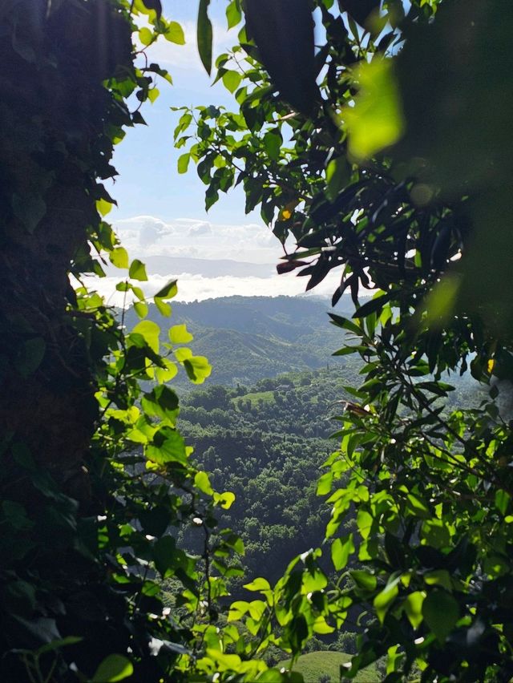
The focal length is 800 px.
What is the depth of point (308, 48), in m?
0.558
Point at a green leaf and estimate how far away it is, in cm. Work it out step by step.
Location: (373, 110)
Opposite edges: (367, 157), (381, 58)
Size in pixels = √((381 - 367)² + (157 - 58)²) = 100 px
Actual size ≈ 7.0 cm
Depth = focal length × actual size / size in pixels = 800 × 7.0 / 100 = 56.0 cm
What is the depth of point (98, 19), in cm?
56.9
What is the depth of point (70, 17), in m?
0.569
